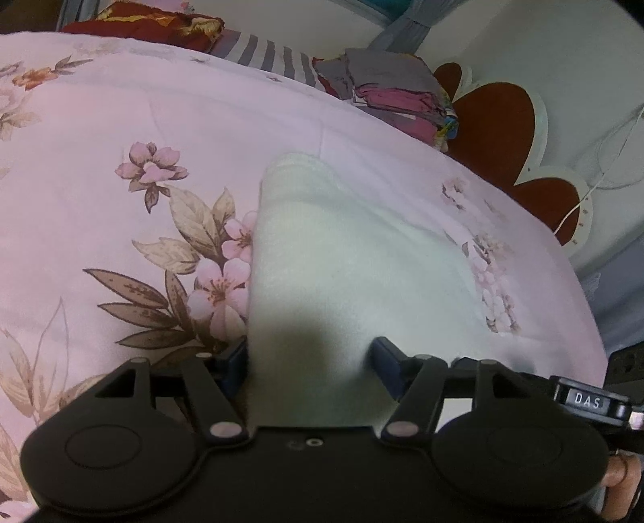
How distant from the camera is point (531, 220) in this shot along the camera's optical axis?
0.64 m

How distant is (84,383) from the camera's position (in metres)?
0.10

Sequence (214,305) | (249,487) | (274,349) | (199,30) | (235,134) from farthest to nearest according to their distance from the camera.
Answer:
1. (199,30)
2. (235,134)
3. (214,305)
4. (274,349)
5. (249,487)

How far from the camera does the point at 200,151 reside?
0.665 ft

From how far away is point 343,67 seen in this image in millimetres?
1245

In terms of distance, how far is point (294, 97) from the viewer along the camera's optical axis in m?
0.32

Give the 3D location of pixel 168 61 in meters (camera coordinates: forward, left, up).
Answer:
(0.251, 0.174, 0.248)

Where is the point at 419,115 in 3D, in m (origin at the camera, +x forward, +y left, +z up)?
(1.127, -0.445, 0.691)

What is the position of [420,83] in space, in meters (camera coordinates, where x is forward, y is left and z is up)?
(1.124, -0.477, 0.880)

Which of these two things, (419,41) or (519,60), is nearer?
(519,60)

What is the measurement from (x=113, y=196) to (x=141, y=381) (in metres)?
0.13

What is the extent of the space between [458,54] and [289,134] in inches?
75.48

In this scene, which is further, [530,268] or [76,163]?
[530,268]

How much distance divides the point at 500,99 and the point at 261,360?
5.128 feet

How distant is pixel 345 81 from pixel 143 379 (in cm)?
145.2

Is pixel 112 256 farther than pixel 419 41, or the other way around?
pixel 419 41

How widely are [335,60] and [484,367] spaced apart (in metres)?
1.73

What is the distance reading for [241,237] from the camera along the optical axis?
0.18 meters

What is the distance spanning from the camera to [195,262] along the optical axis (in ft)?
0.52

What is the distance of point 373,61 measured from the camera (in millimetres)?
1196

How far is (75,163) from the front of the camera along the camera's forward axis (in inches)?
5.55

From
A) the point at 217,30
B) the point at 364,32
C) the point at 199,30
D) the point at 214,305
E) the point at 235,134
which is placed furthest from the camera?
the point at 364,32

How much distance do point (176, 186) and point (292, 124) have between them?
0.16 metres
